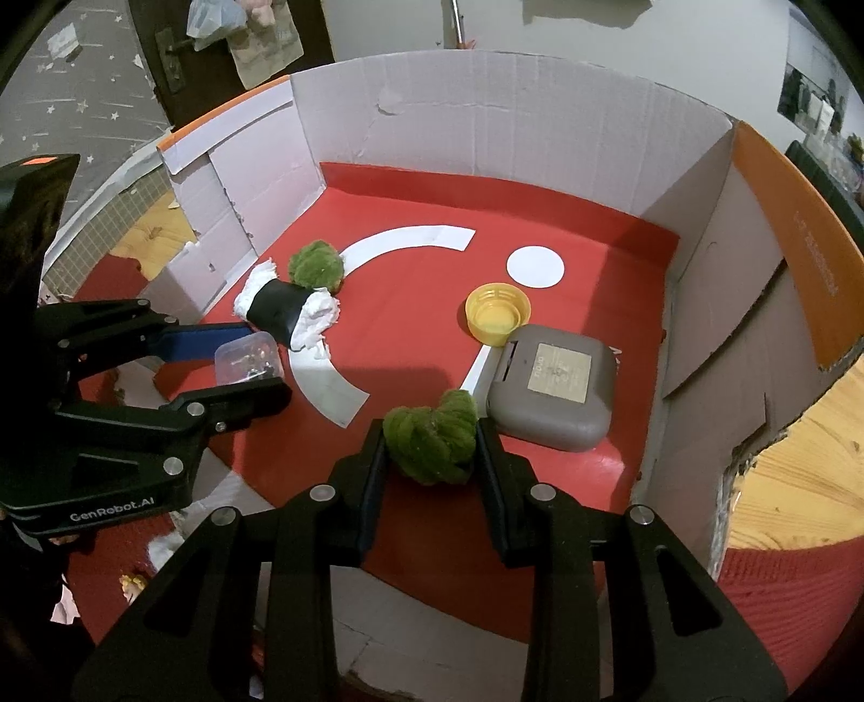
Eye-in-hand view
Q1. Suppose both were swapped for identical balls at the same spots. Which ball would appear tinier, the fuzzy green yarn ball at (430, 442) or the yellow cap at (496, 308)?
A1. the yellow cap

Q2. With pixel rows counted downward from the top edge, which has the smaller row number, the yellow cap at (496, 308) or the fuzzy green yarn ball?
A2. the yellow cap

